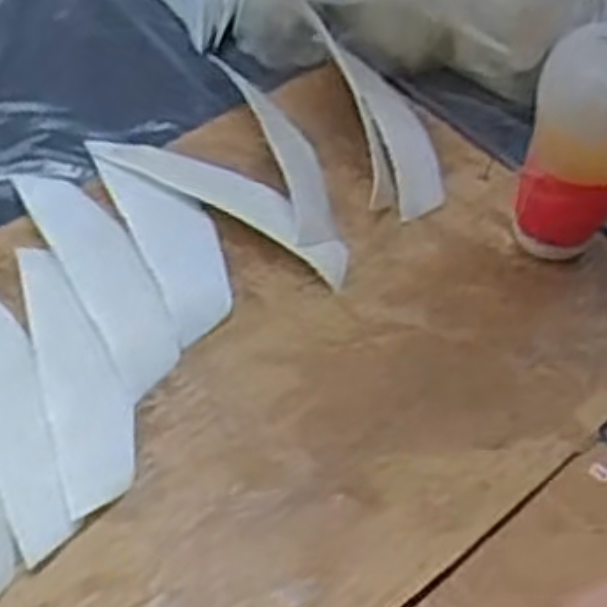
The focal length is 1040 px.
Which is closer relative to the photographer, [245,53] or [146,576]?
[146,576]

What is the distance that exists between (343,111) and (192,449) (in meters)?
0.269

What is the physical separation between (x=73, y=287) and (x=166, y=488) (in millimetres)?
119

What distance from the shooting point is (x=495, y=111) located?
671 millimetres

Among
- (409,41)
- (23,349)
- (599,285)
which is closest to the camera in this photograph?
(23,349)

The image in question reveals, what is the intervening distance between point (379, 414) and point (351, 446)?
2.4 centimetres

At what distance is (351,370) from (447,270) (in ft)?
0.304

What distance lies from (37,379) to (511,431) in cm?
22.6

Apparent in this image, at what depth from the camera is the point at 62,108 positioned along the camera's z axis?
0.633m

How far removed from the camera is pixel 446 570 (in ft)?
1.474

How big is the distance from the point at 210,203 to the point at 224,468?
16.7cm

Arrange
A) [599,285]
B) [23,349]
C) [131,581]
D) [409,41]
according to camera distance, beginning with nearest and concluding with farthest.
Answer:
[131,581]
[23,349]
[599,285]
[409,41]

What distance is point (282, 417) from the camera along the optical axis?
19.56 inches

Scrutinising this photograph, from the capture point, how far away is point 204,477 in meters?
0.471

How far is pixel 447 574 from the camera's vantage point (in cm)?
44.9

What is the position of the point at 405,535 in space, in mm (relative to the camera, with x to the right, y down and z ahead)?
(45, 102, 461)

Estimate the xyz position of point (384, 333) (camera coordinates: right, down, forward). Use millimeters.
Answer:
(41, 16, 540)

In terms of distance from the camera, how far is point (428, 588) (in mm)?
444

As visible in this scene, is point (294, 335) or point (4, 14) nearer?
point (294, 335)

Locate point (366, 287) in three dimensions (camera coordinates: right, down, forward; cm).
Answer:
(3.4, -0.8, 56.2)

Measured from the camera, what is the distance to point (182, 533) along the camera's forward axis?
0.451 m

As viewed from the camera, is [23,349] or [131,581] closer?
[131,581]

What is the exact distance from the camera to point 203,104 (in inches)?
25.57
